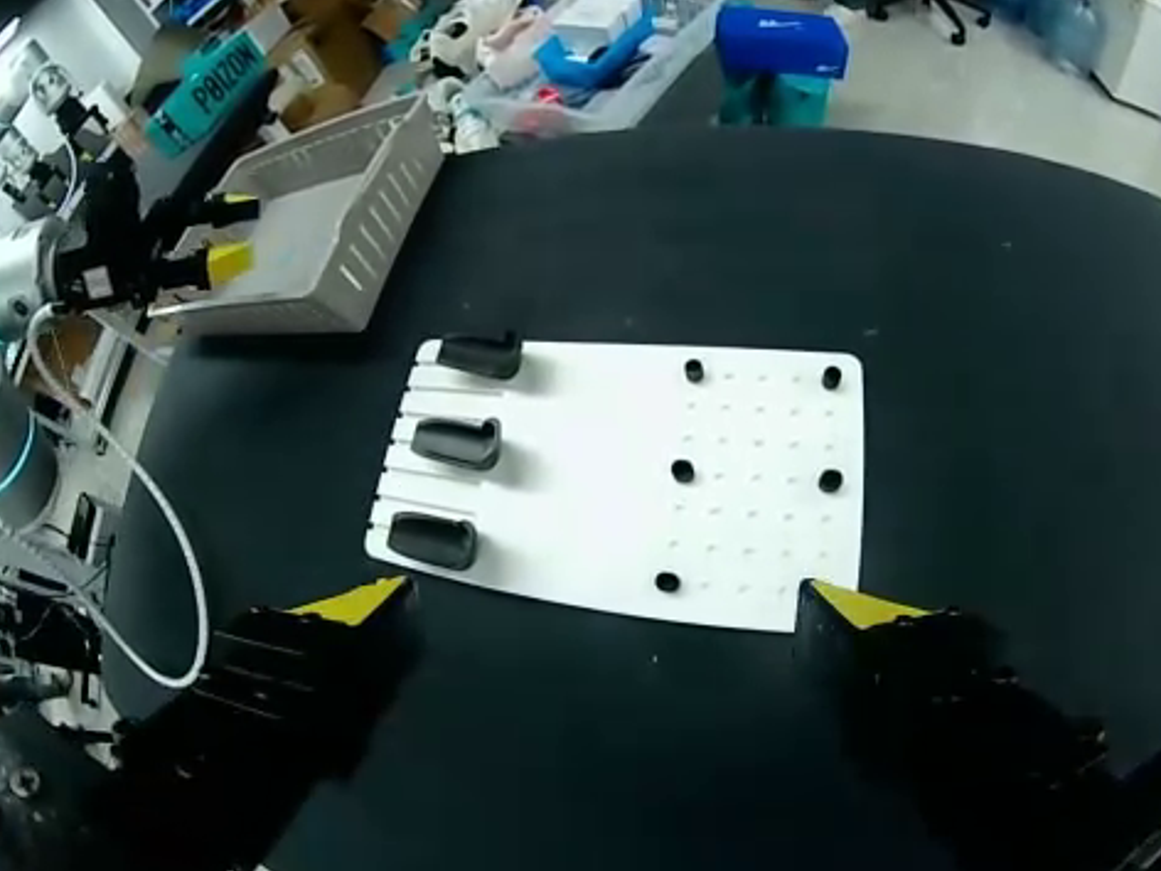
<question>From this photo, how wide is the white pegboard?</question>
<answer>16 centimeters</answer>
<question>What's the camera's distance to the white pegboard?</question>
<answer>29 centimeters</answer>
